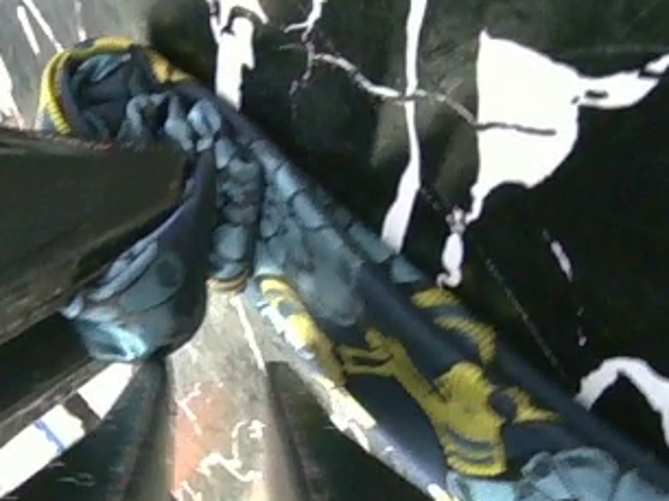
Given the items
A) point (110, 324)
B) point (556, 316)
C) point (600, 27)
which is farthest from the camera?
point (110, 324)

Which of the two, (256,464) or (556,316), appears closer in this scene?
(556,316)

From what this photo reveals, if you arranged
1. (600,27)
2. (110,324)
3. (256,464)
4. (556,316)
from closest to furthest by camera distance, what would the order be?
(600,27) < (556,316) < (110,324) < (256,464)

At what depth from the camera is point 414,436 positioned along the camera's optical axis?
0.414 feet

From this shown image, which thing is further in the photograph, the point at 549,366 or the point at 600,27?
the point at 549,366

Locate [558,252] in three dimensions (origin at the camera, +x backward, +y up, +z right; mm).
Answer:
(-104, 0, 26)

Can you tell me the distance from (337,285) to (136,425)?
3.7 centimetres

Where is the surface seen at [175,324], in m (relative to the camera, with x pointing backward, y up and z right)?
(-0.132, -0.012, -0.025)

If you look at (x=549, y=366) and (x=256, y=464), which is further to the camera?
(x=256, y=464)

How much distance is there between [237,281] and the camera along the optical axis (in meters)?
0.14

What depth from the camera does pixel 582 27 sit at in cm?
8.5

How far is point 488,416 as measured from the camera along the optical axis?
0.379ft

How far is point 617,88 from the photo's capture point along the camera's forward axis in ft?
0.28

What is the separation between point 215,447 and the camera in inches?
9.67

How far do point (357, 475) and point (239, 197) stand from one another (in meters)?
0.05

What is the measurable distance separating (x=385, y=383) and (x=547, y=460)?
1.03 inches

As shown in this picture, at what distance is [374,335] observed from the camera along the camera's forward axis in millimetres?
126

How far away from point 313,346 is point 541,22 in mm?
68

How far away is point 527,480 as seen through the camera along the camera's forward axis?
0.11 meters

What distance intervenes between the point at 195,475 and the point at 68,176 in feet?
0.58

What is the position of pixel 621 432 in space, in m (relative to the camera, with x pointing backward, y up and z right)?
(-0.113, -0.023, 0.036)

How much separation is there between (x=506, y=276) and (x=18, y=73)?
13.6cm

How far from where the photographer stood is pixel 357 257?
4.87 inches
